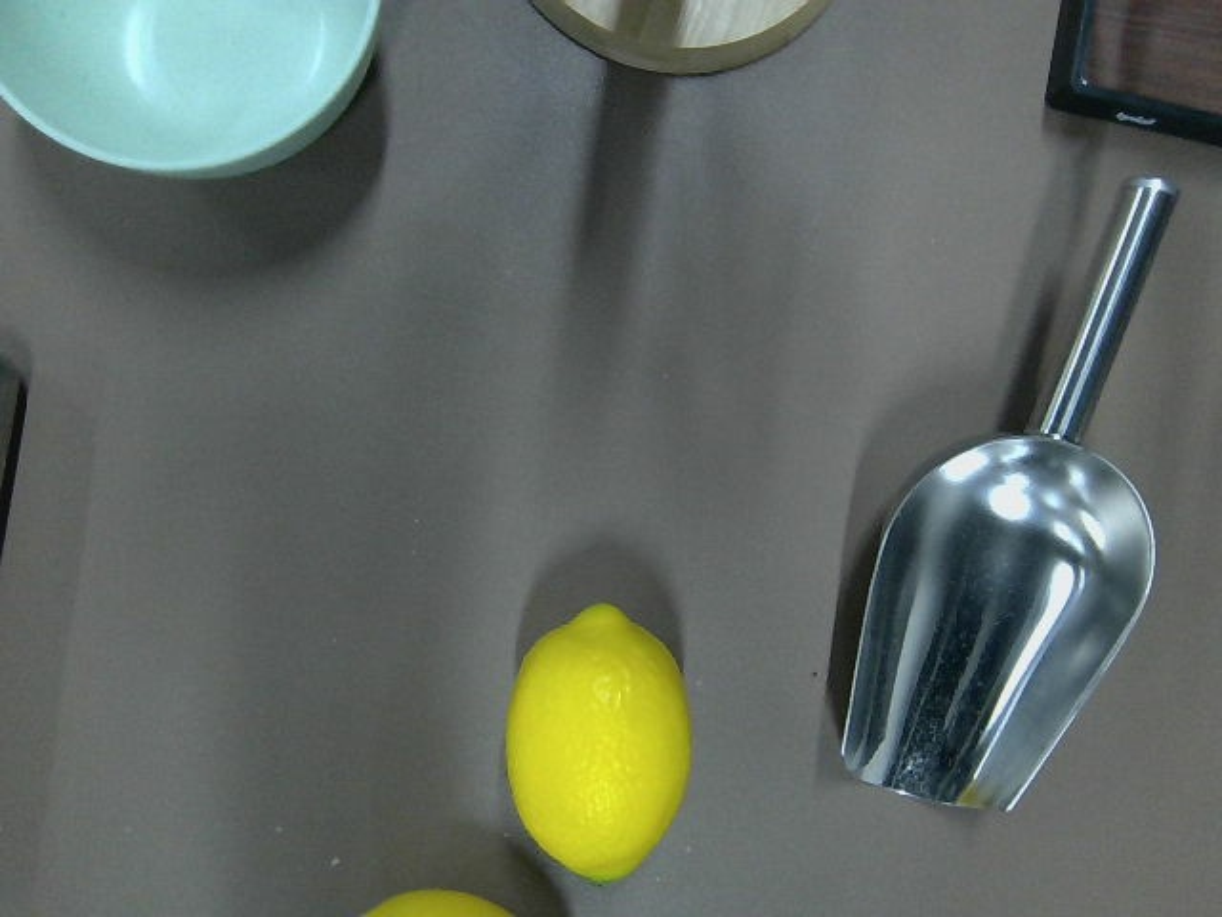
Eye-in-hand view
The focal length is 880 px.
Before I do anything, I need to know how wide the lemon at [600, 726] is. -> 6.1 cm
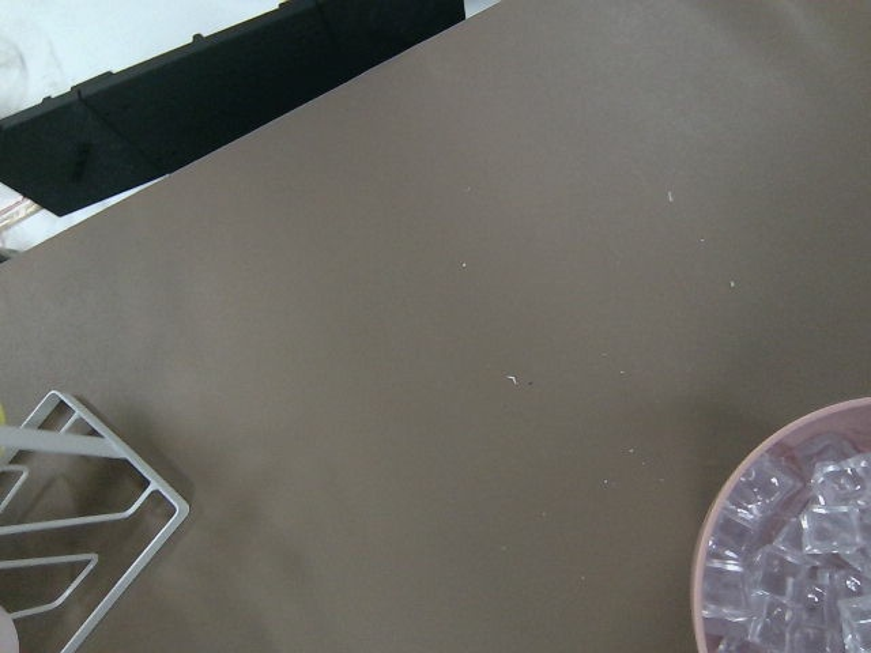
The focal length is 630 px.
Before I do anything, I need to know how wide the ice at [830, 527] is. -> 2.7 cm
